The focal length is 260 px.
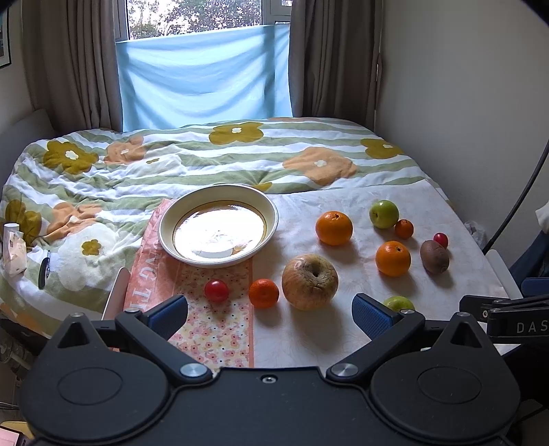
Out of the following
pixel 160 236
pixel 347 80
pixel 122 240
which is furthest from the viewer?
pixel 347 80

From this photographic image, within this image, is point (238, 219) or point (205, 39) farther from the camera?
point (205, 39)

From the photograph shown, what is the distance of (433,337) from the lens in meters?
0.08

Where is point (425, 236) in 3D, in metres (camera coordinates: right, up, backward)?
(0.300, 0.003, -0.424)

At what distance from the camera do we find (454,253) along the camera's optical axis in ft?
1.28

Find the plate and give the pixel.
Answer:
[220, 254]

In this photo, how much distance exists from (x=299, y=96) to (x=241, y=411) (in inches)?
66.16

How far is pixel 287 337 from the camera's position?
0.985ft

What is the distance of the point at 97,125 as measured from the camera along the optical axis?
1.24m

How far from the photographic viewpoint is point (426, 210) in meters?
0.48

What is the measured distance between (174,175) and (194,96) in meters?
0.82

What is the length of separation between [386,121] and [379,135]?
0.409 feet

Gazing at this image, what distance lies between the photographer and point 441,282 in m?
0.35

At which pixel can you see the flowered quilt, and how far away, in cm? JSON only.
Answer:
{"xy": [192, 161], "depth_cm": 99.4}

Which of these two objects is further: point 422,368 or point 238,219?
point 238,219

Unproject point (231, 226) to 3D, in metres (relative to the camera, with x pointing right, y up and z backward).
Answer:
(-0.065, 0.020, -0.436)

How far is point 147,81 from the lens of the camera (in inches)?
49.95

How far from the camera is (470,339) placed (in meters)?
0.07

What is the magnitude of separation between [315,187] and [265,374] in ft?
2.81
